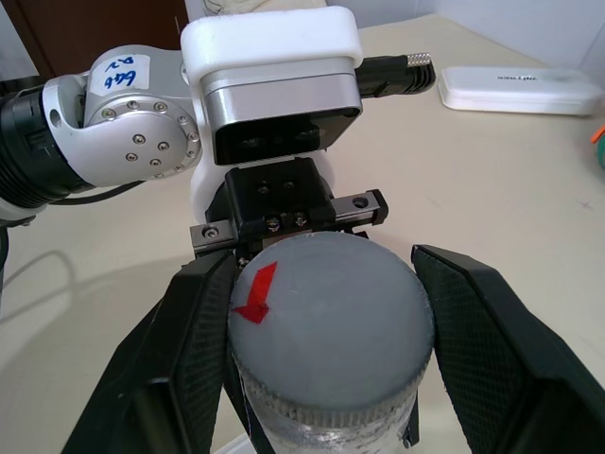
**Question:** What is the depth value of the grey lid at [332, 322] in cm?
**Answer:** The camera is 8.3 cm from the grey lid at [332, 322].

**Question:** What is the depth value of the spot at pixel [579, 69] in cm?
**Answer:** The camera is 55.8 cm from the spot at pixel [579, 69].

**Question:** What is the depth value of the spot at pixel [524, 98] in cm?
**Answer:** The camera is 47.5 cm from the spot at pixel [524, 98].

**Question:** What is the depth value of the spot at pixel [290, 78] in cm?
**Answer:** The camera is 9.2 cm from the spot at pixel [290, 78].

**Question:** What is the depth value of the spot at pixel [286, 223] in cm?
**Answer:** The camera is 13.1 cm from the spot at pixel [286, 223].

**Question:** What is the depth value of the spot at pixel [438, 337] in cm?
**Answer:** The camera is 9.1 cm from the spot at pixel [438, 337].

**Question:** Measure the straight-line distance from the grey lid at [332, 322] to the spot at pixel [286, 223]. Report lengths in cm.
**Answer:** Around 5.5 cm.

